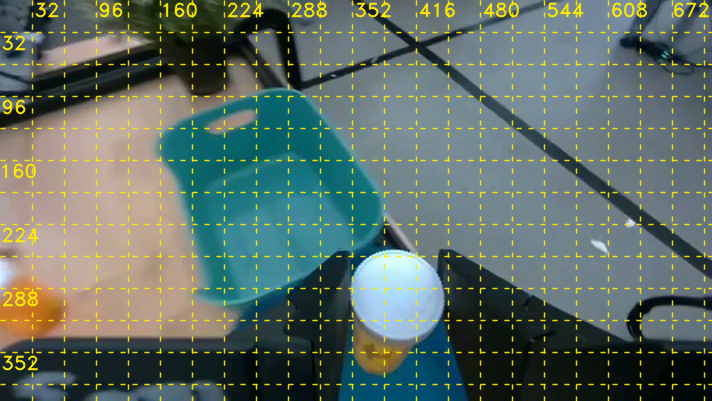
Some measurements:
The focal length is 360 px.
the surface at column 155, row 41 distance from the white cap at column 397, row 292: 41 cm
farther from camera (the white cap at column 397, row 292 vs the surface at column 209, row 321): the surface at column 209, row 321
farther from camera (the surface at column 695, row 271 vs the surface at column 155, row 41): the surface at column 695, row 271
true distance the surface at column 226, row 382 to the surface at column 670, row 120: 218 cm
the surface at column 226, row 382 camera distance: 4 cm
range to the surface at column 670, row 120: 162 cm
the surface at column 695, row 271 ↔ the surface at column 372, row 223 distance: 143 cm
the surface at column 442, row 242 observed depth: 129 cm
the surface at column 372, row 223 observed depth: 28 cm
